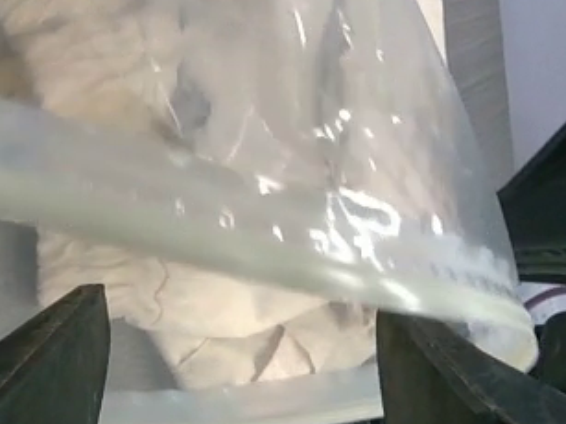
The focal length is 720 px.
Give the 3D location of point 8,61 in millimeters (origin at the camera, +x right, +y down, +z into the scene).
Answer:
(-94, -51, 243)

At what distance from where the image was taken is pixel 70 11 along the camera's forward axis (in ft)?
0.83

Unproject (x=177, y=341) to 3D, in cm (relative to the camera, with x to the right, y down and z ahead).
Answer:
(-4.5, 5.5, 30.5)

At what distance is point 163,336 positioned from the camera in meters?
0.30

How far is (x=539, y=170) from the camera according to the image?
0.24 m

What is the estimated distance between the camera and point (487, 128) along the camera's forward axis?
65.8cm

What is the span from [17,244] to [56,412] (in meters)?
0.17

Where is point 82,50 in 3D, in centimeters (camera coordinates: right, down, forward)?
(-7.1, -5.7, 25.3)

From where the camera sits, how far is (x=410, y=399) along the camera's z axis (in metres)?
0.12

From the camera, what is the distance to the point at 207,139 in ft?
0.91

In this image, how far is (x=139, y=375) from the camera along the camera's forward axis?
31.4 cm

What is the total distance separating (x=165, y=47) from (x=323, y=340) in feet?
0.61

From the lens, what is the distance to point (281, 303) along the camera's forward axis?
0.34 metres

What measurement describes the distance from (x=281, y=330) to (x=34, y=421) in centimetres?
27.1

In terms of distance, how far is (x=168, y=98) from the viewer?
271mm
